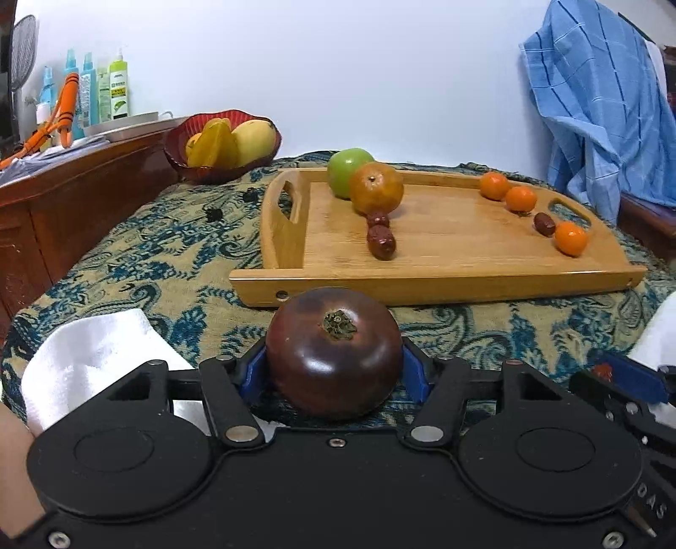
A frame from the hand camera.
Operator: Find the depth of the dark purple-brown fruit at (333,352). I need it in mm.
Robot: I'd estimate 116 mm.
Operator: Find the depth of the blue-and-tan paisley cloth at (170,254). I need it in mm.
Robot: I'd estimate 265 mm.
Operator: Find the depth of the wooden tray at (444,279). I need it in mm.
Robot: I'd estimate 192 mm.
Operator: Find the depth of the surface at (446,305). I need it in mm.
Robot: I'd estimate 210 mm.
Operator: Find the depth of the surface at (324,209). I need it in mm.
Robot: I'd estimate 324 mm.
Operator: Find the depth of the surface at (71,317). I need it in mm.
Robot: I'd estimate 188 mm.
